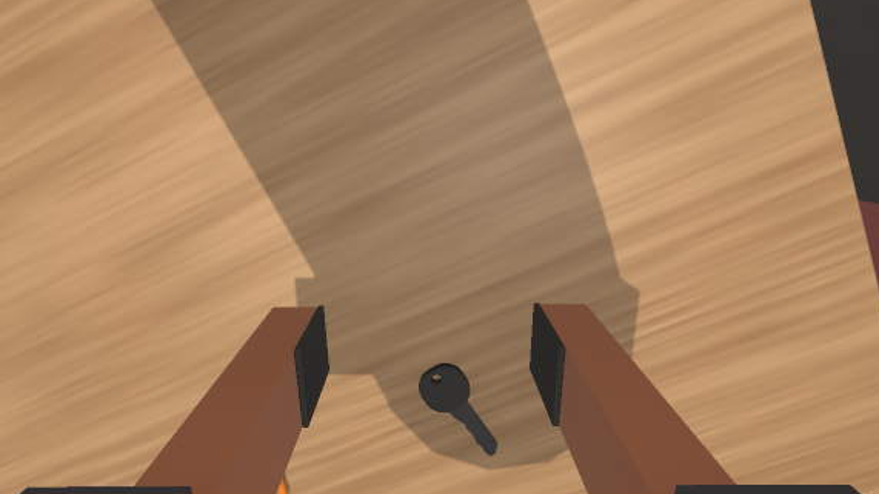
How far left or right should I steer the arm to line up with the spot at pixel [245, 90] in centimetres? left: 6.2 cm
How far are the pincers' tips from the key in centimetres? 5.4 cm
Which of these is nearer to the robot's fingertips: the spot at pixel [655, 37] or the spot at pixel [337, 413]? the spot at pixel [337, 413]
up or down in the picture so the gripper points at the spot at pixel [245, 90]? up
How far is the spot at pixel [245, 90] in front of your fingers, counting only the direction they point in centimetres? 4.0 cm
